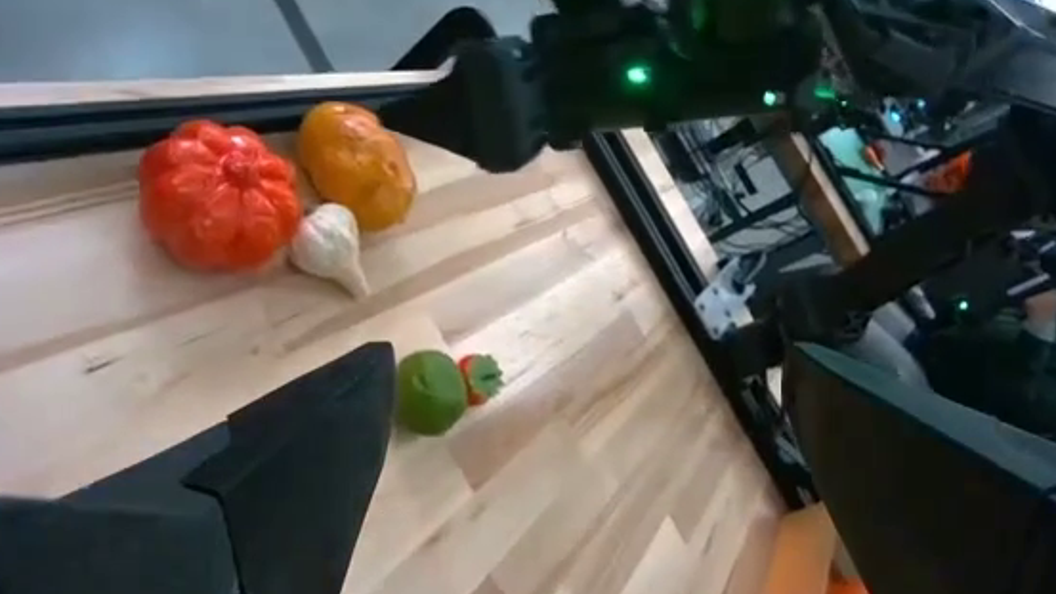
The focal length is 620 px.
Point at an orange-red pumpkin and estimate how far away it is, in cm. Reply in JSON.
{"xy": [220, 211], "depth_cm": 30.5}
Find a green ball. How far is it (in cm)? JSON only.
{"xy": [432, 392], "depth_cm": 36.6}
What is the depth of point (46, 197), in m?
0.300
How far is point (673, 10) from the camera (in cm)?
26.0
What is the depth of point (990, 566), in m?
0.065
